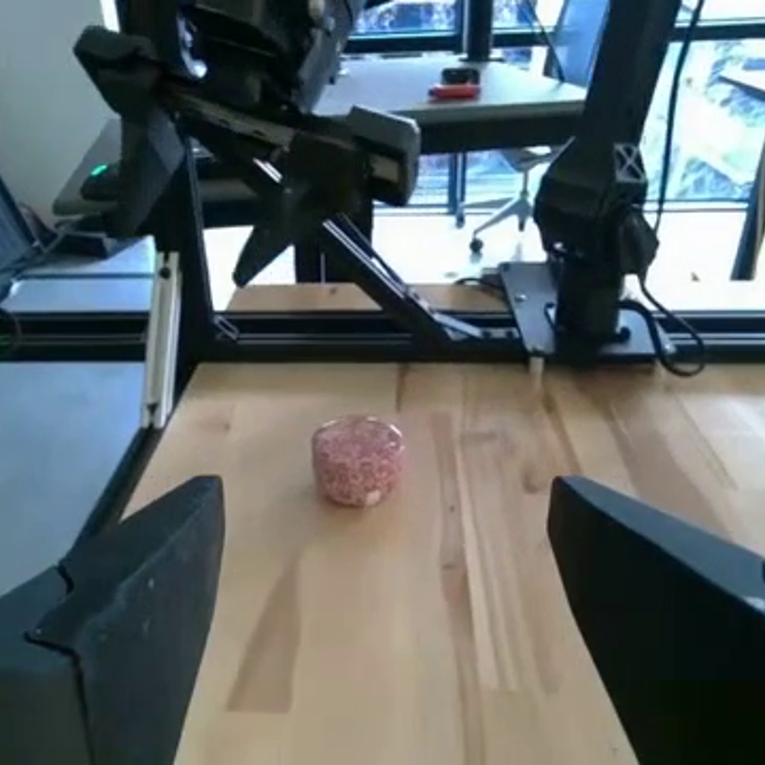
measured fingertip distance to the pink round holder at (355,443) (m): 0.352
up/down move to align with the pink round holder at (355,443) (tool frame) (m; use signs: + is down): 0.144
